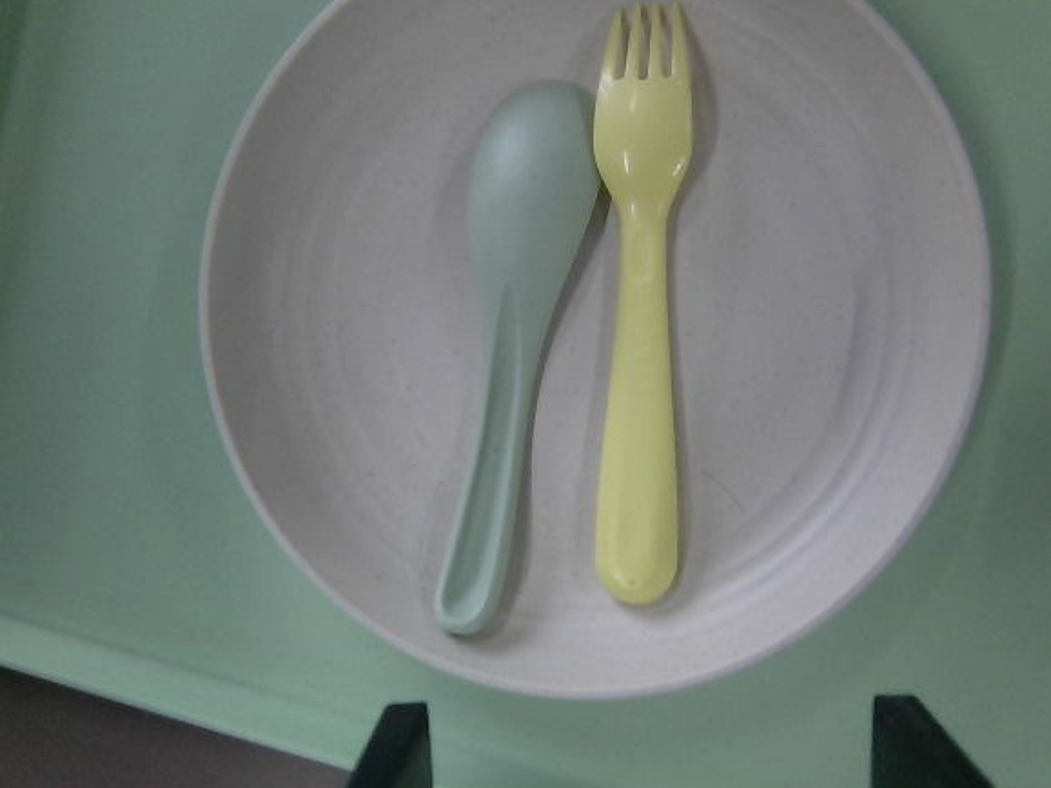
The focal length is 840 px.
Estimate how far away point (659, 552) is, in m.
0.224
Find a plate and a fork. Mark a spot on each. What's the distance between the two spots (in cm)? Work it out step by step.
Plate: at (828, 260), depth: about 22.7 cm
Fork: at (643, 118), depth: about 21.9 cm
Gap across the image: about 6.1 cm
Depth gap = 22.7 - 21.9 = 0.8 cm
Total distance = sqrt(gap across the image^2 + depth gap^2) = sqrt(6.1^2 + 0.8^2) = 6.2 cm
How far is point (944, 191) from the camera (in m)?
0.205
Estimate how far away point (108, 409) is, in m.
0.255
